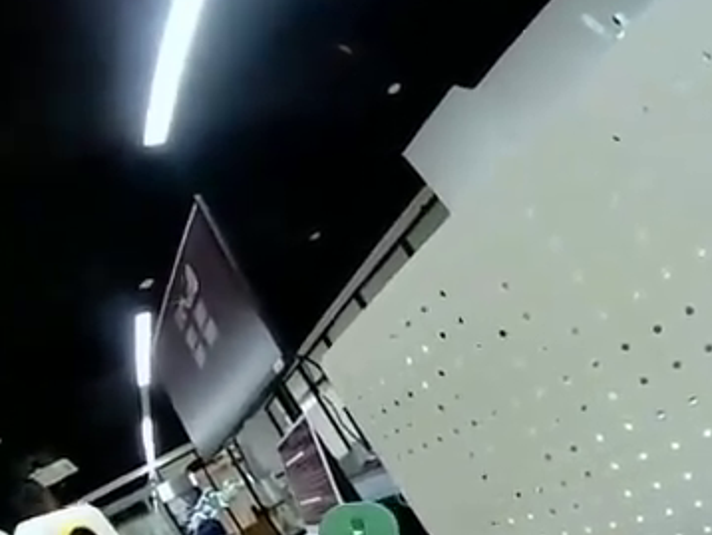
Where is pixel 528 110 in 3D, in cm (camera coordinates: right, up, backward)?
(114.3, 112.7, -258.1)

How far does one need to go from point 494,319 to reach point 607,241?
4.19 inches

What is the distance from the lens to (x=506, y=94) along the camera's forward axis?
2.67 meters

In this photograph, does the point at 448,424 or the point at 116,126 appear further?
the point at 116,126

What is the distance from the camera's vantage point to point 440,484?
1.243 feet

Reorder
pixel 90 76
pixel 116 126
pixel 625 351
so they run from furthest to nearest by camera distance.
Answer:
1. pixel 116 126
2. pixel 90 76
3. pixel 625 351

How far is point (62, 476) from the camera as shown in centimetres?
389.7

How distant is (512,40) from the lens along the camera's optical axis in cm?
265.3

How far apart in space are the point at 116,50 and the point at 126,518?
5.42 m

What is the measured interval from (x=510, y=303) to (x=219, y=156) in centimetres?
250.4

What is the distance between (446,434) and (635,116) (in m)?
0.30

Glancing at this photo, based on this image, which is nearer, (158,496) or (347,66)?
(347,66)

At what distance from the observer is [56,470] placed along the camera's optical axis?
3856 mm

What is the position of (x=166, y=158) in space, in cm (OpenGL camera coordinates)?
(-109.1, 68.9, -224.5)

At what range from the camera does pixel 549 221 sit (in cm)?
24.8

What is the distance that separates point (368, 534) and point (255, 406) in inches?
26.02

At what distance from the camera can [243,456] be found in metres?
3.85

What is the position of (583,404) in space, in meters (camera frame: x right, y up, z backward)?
(0.159, -0.088, -0.249)

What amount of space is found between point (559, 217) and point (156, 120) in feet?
6.21

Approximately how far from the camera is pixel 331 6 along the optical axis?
1.99m

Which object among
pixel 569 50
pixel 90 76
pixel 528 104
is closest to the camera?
pixel 90 76

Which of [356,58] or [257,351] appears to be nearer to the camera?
[257,351]

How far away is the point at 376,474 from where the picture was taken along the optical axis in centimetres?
243.0
